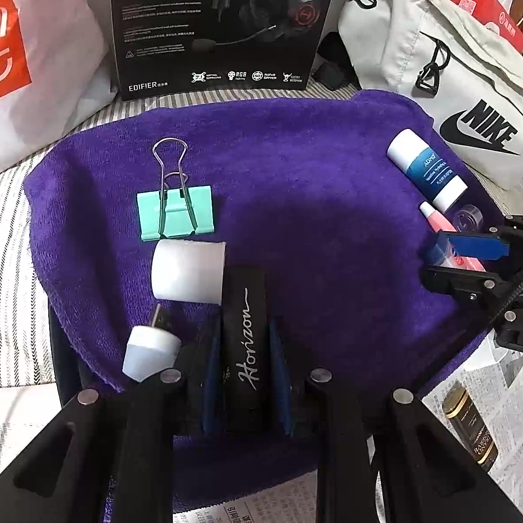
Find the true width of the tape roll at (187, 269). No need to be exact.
Approximately 3 centimetres.
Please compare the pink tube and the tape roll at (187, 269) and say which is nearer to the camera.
The tape roll.
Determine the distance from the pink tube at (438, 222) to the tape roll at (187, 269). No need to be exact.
Approximately 19 centimetres.
